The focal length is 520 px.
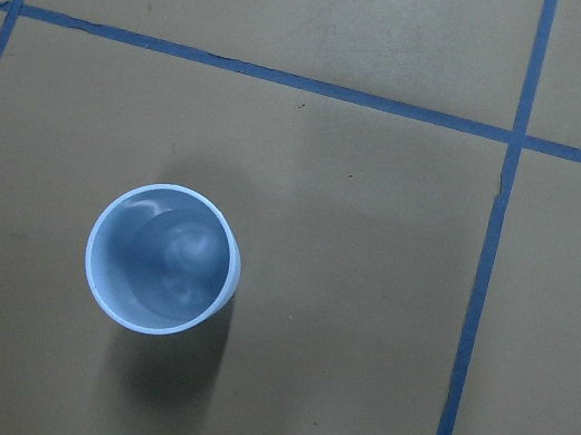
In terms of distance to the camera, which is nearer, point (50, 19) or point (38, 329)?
point (38, 329)

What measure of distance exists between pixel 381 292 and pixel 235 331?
0.349 ft

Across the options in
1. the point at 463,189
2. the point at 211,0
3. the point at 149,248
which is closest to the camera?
the point at 149,248

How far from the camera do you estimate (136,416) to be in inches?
13.98

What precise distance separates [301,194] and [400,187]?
0.236ft

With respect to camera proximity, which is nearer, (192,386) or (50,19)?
(192,386)

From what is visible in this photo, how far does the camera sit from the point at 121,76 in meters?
0.393

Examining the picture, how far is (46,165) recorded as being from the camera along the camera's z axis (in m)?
0.384

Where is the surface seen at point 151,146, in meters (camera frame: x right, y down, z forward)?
(-0.103, -0.053, 0.384)

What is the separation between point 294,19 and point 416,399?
292 mm

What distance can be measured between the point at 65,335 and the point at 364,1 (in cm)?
33.1

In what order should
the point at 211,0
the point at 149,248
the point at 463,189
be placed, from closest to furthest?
the point at 149,248 < the point at 463,189 < the point at 211,0

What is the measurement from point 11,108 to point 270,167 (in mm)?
203

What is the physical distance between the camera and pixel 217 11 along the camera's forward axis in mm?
399

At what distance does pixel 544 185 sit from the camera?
371 millimetres

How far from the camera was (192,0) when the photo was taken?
0.401 metres

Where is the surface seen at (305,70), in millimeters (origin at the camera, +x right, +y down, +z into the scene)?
(11, -110, 389)

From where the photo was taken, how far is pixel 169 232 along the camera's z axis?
0.354 m

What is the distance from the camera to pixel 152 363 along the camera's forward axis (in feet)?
1.181

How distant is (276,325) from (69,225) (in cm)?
16.7

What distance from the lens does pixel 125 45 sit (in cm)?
39.7

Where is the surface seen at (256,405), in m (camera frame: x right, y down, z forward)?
(-0.023, 0.130, 0.354)

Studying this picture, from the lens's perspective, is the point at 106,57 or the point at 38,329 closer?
the point at 38,329
